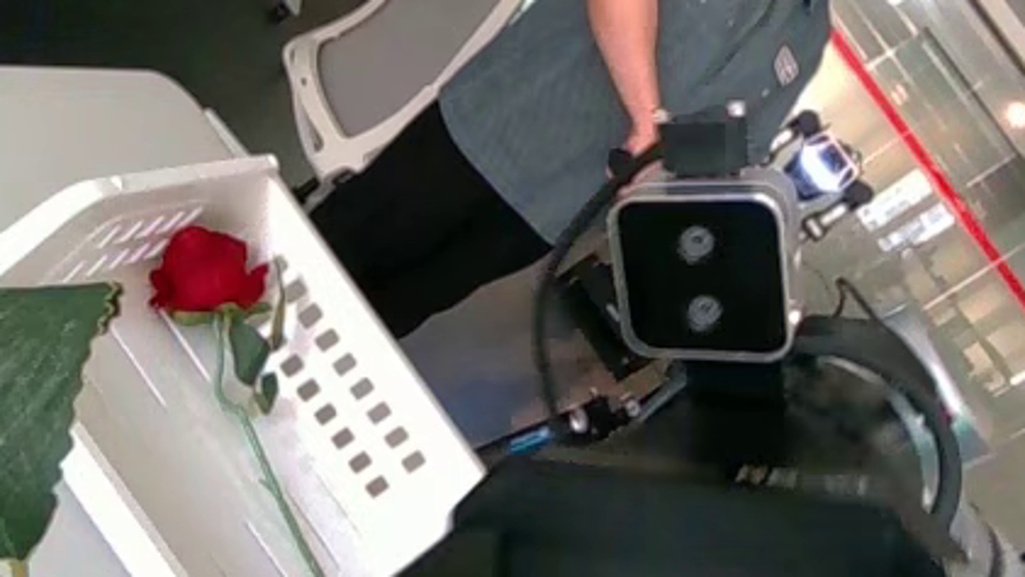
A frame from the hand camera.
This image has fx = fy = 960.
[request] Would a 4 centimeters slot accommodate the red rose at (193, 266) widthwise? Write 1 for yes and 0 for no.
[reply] 0
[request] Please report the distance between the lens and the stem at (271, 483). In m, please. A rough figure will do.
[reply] 0.73 meters
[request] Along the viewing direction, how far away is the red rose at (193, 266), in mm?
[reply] 732 millimeters
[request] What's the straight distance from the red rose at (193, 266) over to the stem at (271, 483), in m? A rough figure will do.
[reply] 0.18 meters
